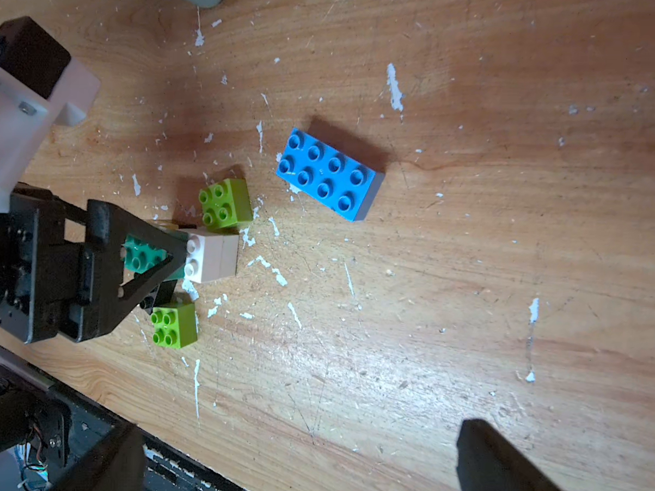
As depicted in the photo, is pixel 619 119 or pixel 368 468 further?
pixel 368 468

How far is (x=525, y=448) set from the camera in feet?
0.689

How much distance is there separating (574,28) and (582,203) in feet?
0.260

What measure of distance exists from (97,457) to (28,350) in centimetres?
52.3

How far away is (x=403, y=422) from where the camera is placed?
239 millimetres

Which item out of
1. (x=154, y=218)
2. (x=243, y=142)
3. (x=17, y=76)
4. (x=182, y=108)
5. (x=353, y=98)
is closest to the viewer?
(x=17, y=76)

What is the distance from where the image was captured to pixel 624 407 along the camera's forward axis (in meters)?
0.190

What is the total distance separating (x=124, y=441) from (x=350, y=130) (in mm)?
201

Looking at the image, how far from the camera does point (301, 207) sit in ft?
0.852

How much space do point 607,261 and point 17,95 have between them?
11.97 inches

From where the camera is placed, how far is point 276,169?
10.48 inches

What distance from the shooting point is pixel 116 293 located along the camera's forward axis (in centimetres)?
21.6

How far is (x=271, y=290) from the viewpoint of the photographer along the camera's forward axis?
0.907ft

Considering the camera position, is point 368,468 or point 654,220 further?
point 368,468

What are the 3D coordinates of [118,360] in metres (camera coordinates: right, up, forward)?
(-0.219, -0.111, 0.371)

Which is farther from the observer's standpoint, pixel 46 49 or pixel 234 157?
pixel 234 157

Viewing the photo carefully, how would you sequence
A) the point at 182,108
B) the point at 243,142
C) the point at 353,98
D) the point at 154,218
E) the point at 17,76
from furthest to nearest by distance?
the point at 154,218
the point at 182,108
the point at 243,142
the point at 353,98
the point at 17,76

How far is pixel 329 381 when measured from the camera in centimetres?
26.0

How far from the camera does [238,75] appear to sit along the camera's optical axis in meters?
0.275

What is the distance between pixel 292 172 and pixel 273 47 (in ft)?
0.305

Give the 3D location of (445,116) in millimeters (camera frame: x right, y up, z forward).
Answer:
(66, 69, 213)

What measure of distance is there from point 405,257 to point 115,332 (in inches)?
12.34

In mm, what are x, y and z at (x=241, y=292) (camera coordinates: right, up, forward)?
(-70, -34, 290)
